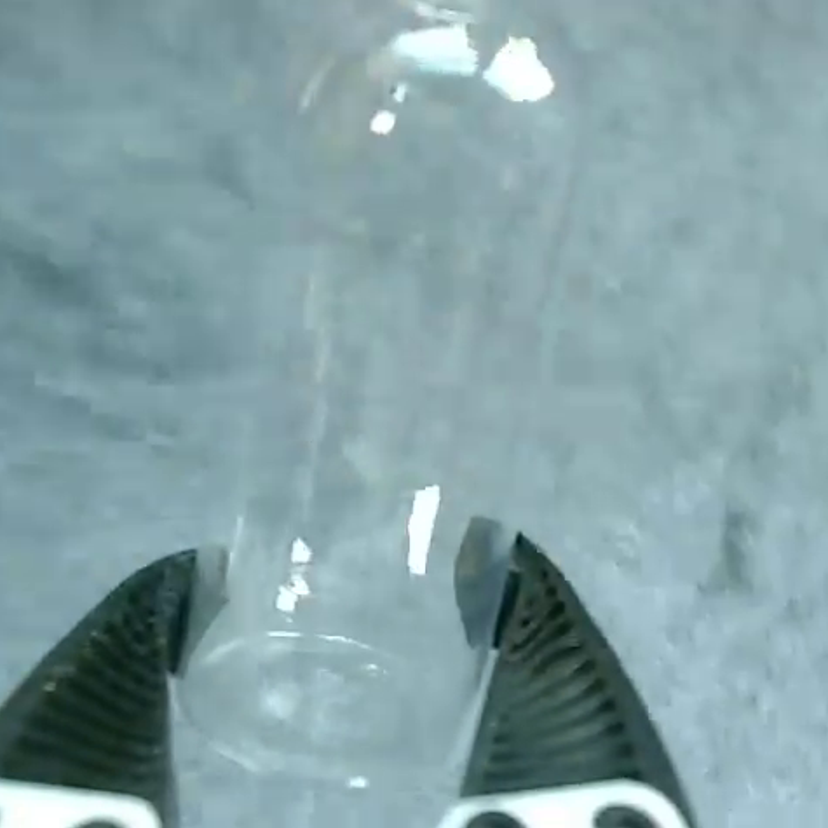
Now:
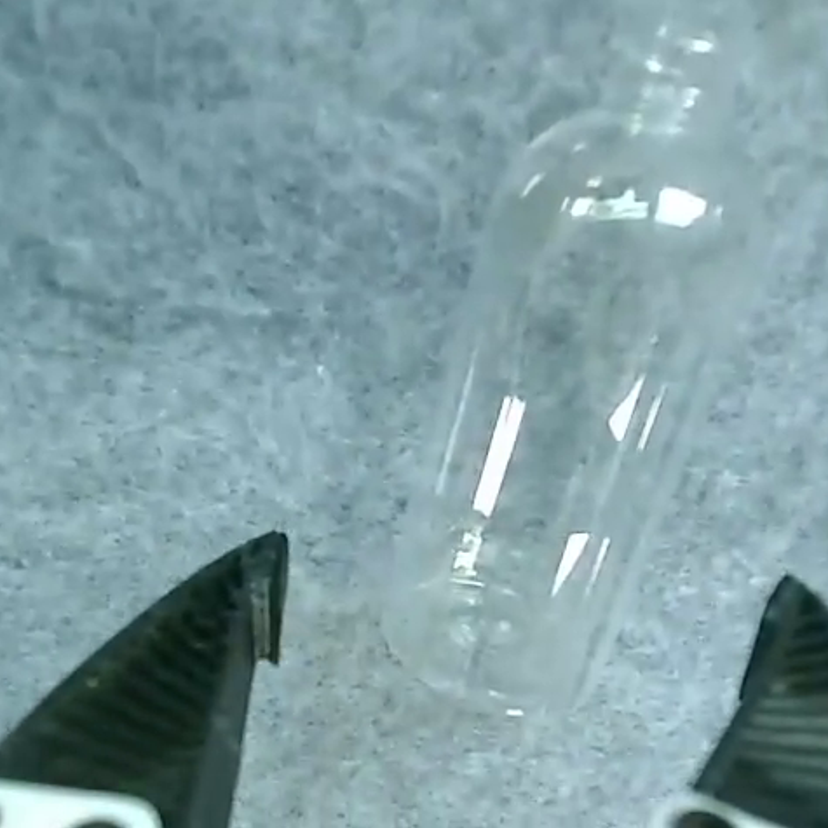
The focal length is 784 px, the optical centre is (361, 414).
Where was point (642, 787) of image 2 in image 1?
hidden
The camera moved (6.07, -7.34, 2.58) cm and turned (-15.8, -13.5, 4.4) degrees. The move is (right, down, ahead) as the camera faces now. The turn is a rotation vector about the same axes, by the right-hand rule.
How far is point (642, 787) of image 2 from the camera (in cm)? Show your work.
In image 1: hidden, so can't triangulate
Depth ≈ 18.3 cm
